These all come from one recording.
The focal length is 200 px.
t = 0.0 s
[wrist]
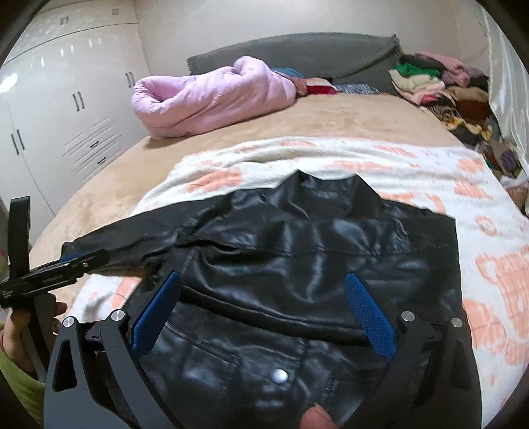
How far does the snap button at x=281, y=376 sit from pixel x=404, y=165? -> 499mm
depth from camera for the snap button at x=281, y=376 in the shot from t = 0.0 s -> 151mm
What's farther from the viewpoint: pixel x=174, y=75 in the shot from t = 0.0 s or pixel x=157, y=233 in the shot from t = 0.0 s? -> pixel x=174, y=75 in the shot from t = 0.0 s
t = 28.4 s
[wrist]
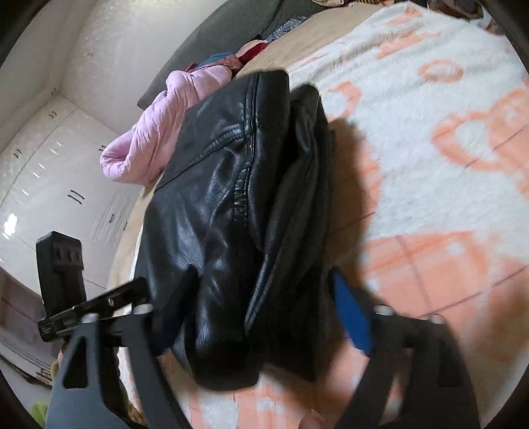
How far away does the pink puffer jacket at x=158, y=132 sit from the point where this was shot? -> 847mm
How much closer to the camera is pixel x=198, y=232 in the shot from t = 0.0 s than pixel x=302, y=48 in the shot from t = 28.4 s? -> 169mm
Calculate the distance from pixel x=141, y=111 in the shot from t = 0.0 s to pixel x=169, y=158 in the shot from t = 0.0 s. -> 365mm
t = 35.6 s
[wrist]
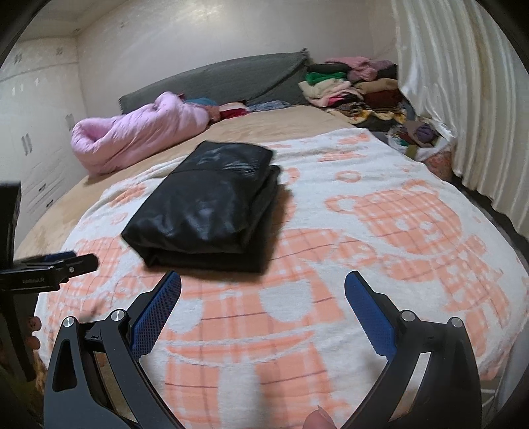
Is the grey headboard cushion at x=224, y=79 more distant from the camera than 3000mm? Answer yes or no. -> no
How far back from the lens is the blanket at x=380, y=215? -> 294mm
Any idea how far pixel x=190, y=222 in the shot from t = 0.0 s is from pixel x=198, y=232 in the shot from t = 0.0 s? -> 24mm
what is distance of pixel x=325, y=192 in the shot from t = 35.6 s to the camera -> 382mm
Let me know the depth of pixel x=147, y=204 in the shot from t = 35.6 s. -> 280mm
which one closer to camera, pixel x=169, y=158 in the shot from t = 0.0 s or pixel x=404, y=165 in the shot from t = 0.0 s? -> pixel x=404, y=165 in the shot from t = 0.0 s
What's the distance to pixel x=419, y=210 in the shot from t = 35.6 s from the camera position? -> 282mm
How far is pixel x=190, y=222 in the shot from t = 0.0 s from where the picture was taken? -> 331mm
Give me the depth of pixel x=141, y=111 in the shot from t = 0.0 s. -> 764mm
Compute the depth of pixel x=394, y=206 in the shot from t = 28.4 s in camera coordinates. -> 119mm
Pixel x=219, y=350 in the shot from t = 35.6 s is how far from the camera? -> 167mm
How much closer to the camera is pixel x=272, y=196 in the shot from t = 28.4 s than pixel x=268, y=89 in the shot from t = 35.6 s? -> 1624mm
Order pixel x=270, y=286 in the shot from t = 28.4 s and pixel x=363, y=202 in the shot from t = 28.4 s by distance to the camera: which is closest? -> pixel x=270, y=286 in the shot from t = 28.4 s
